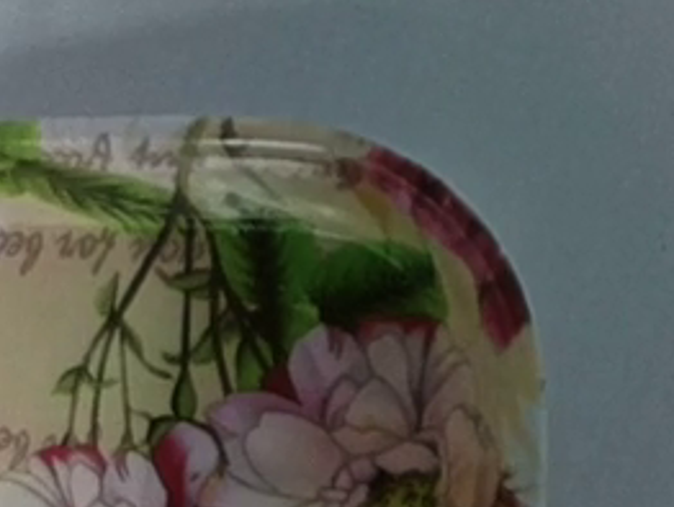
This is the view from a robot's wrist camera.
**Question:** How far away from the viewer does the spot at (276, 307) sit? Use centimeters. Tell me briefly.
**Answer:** From the lens, the spot at (276, 307) is about 9.3 centimeters away.

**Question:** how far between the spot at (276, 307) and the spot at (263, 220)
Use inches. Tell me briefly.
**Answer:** As the crow flies, the spot at (276, 307) to the spot at (263, 220) is 0.4 inches.

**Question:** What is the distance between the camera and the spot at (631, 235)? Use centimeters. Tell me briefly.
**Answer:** Seen from the camera, the spot at (631, 235) lies at a depth of 8.8 centimeters.

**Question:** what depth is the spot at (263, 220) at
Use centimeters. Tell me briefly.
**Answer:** The depth of the spot at (263, 220) is 9.2 centimeters.

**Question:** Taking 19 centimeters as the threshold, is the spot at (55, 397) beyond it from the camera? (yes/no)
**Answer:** No

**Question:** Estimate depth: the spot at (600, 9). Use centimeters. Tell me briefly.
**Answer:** In this image, the depth of the spot at (600, 9) is roughly 8.7 centimeters.

